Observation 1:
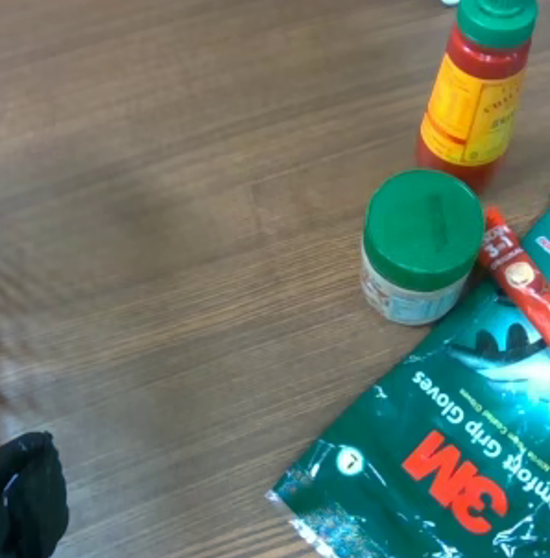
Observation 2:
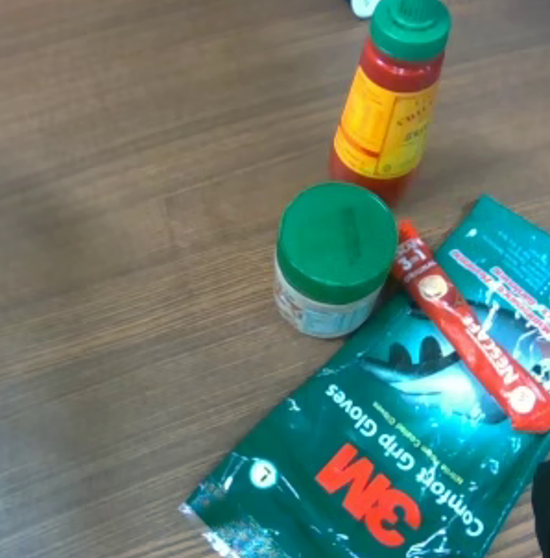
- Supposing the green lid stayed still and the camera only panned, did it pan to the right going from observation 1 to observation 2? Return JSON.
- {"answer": "yes"}
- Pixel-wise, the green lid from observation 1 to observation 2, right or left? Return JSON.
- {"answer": "left"}
